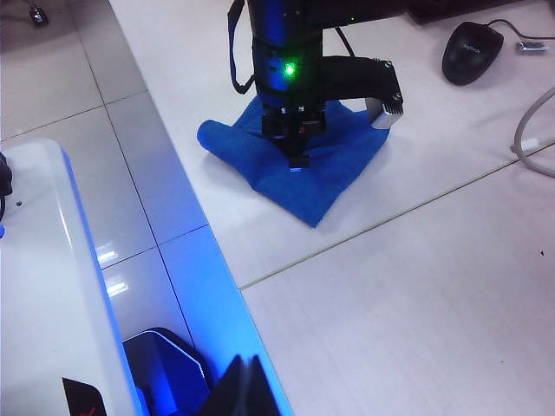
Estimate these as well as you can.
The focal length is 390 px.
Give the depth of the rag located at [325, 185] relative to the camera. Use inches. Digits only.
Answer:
17
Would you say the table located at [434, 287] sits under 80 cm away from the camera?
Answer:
Yes
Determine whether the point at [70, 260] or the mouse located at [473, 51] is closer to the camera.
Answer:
point at [70, 260]
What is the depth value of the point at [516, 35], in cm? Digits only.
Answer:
54
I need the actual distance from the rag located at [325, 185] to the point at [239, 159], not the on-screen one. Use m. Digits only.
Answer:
0.10
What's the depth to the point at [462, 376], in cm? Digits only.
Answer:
35
